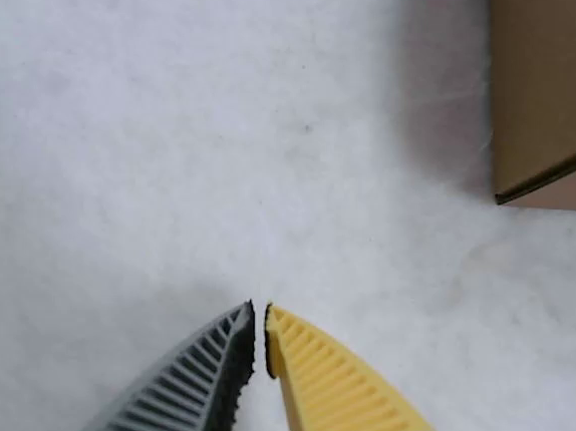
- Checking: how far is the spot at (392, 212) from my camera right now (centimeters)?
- 13.8 centimeters
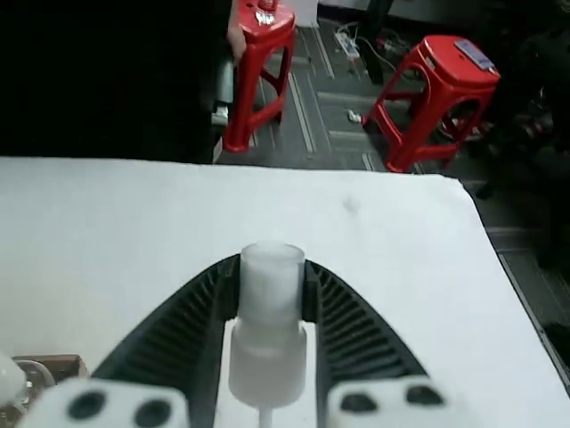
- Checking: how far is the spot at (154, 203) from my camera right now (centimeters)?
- 48.6 centimeters
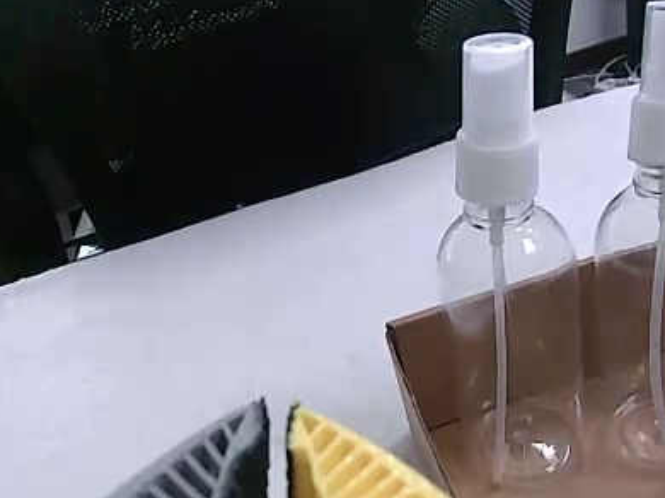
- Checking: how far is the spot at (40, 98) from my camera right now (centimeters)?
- 55.3 centimeters
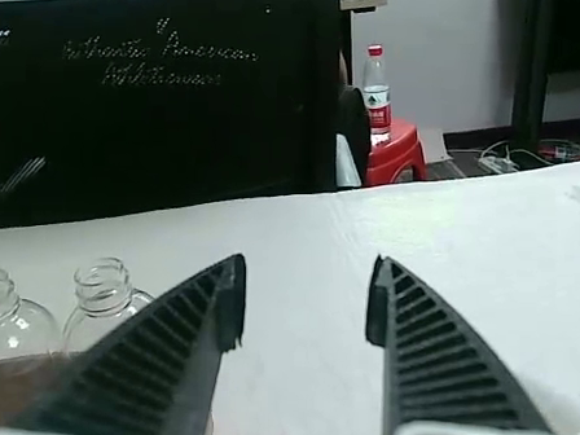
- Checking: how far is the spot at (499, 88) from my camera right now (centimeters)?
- 203.2 centimeters
